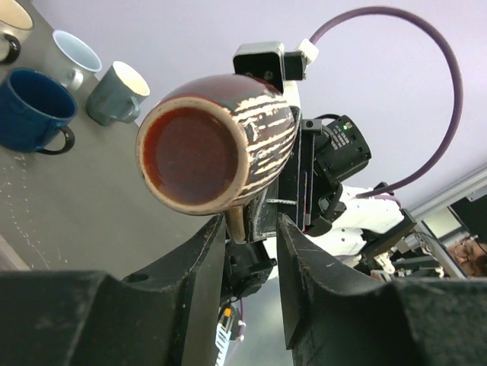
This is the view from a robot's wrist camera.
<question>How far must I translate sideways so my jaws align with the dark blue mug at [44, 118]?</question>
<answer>27 cm to the left</answer>
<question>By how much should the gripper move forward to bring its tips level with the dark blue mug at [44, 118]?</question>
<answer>23 cm</answer>
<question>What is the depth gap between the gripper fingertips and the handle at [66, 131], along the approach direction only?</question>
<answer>24 cm</answer>
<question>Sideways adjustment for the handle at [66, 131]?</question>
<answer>26 cm to the left</answer>
